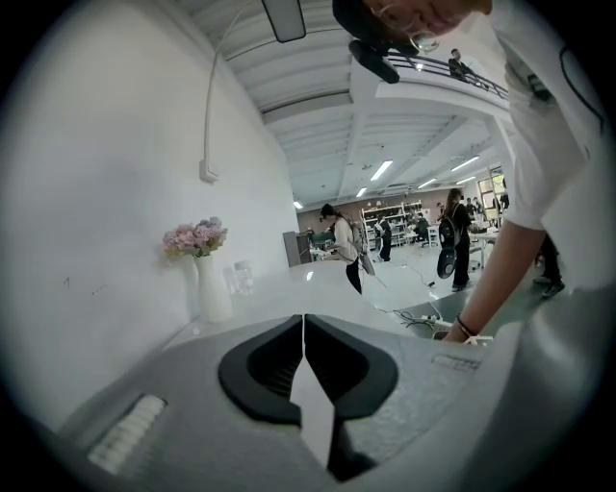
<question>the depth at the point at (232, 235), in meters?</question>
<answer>0.717</answer>
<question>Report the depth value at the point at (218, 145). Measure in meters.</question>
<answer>0.656</answer>
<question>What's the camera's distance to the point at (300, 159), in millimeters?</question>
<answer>2847</answer>
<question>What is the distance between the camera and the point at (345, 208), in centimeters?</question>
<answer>469.5</answer>
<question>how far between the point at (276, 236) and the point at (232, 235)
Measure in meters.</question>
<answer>0.696</answer>
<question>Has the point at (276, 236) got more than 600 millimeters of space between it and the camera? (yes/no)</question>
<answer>yes</answer>
